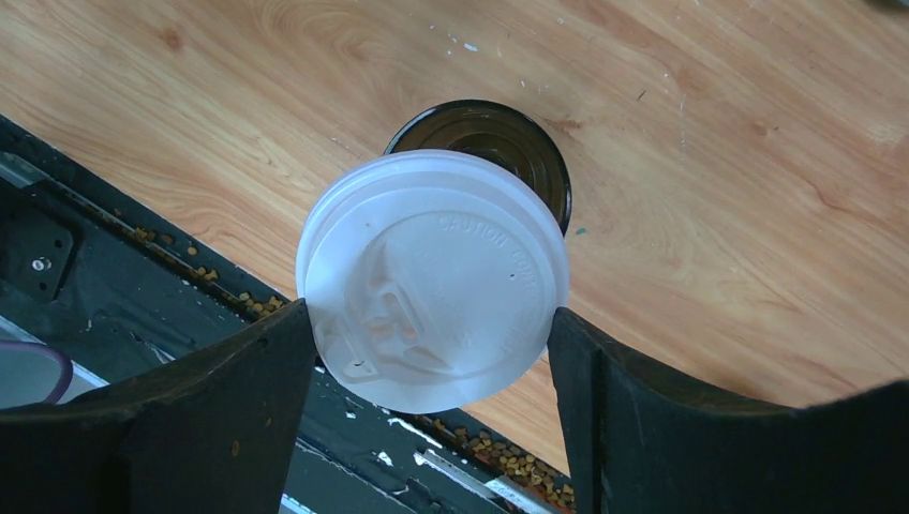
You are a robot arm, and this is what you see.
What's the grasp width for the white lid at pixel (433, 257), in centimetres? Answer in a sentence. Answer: The width across the white lid at pixel (433, 257) works out to 8.0 centimetres.
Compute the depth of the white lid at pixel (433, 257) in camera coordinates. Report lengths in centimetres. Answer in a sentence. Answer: In this image, the depth of the white lid at pixel (433, 257) is roughly 13.4 centimetres.
